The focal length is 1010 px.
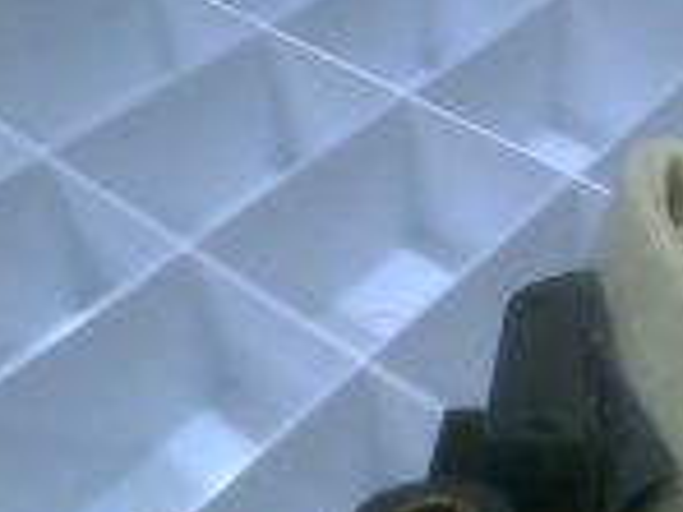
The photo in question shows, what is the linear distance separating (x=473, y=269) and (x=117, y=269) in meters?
0.112

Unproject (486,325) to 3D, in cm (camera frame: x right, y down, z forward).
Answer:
(3.8, 1.8, 26.3)

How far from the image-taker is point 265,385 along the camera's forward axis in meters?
0.284

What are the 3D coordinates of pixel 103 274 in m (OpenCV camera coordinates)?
(-0.066, 0.006, 0.319)

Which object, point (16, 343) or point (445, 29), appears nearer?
point (16, 343)

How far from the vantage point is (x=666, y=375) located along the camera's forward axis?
81 millimetres

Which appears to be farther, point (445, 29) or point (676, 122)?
point (445, 29)

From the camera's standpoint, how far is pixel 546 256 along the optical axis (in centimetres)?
26.8

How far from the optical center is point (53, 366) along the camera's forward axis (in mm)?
253

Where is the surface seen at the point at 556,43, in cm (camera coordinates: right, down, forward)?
(7.3, -7.3, 33.7)

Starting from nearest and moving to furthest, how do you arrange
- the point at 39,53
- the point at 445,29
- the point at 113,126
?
the point at 113,126 → the point at 39,53 → the point at 445,29

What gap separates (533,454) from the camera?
7.3 cm

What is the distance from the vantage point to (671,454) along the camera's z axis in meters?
0.078

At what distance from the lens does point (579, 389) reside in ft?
0.258

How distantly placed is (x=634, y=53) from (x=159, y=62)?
0.553 feet

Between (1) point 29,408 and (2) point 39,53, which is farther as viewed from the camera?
(2) point 39,53

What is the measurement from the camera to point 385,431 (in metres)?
0.240

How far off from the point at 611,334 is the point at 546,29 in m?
0.259

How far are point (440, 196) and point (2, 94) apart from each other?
0.142 metres

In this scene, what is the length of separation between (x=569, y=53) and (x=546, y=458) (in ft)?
0.931

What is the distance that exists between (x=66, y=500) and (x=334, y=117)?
13.6 centimetres

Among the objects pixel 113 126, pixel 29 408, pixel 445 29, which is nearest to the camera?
pixel 29 408

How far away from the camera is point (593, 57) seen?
33.0 cm
